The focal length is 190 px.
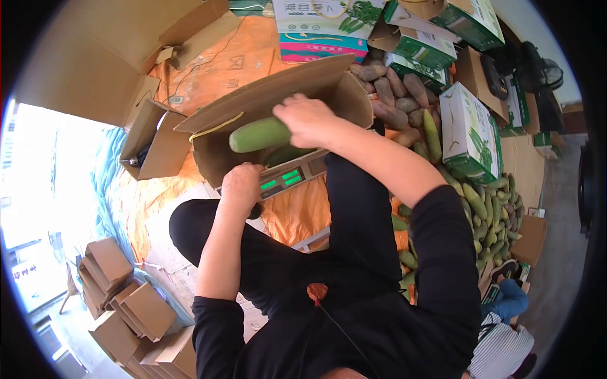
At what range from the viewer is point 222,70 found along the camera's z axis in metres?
0.71

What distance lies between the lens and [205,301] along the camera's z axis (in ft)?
0.82

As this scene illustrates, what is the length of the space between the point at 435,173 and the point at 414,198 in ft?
0.16

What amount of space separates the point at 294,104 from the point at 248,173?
144mm

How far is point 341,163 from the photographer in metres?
0.35

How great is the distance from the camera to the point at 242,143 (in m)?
0.34

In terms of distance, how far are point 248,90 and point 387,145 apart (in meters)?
0.23

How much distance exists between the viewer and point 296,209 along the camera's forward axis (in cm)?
73.9

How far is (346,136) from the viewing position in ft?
0.85

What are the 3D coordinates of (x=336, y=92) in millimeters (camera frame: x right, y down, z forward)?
(101, -255, 463)

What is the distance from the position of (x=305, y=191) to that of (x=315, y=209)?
0.259 feet

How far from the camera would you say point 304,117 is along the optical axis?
0.958ft

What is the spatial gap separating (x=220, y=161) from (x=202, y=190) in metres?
0.39

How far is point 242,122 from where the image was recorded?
416mm

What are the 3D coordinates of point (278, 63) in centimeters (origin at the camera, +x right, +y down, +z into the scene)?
(-8.4, -54.3, 71.3)

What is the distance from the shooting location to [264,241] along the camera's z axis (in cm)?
45.7

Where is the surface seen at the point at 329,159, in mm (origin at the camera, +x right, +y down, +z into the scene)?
(59, -55, 365)
